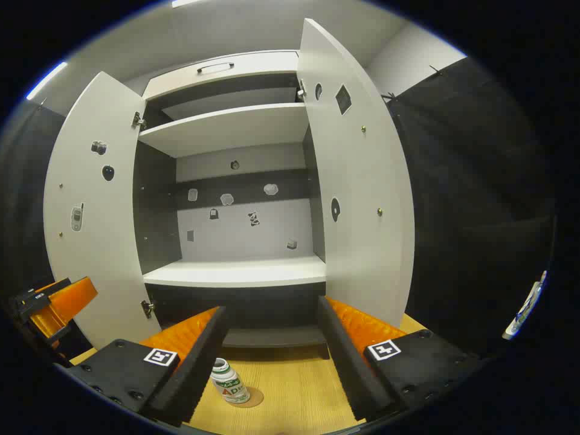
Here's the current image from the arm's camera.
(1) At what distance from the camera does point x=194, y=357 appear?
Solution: 6.2 centimeters
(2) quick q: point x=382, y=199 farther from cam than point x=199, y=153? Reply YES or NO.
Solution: NO
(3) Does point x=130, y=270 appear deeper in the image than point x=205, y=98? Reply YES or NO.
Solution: NO
